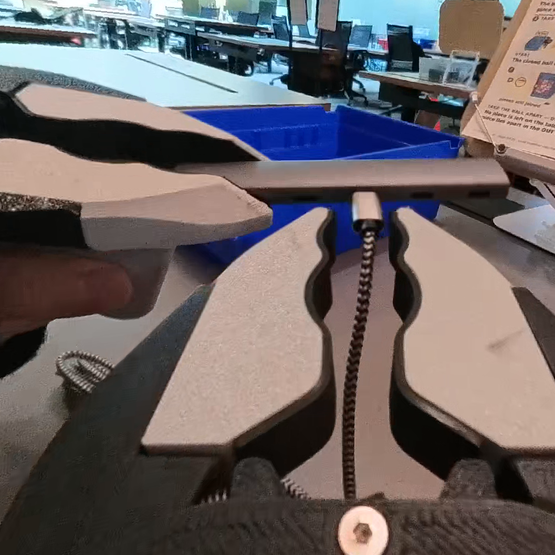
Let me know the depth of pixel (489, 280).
8.9 cm

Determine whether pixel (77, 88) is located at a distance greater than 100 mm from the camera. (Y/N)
Y

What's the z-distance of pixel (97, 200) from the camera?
12.6 cm

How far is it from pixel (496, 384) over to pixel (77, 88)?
17.7 cm

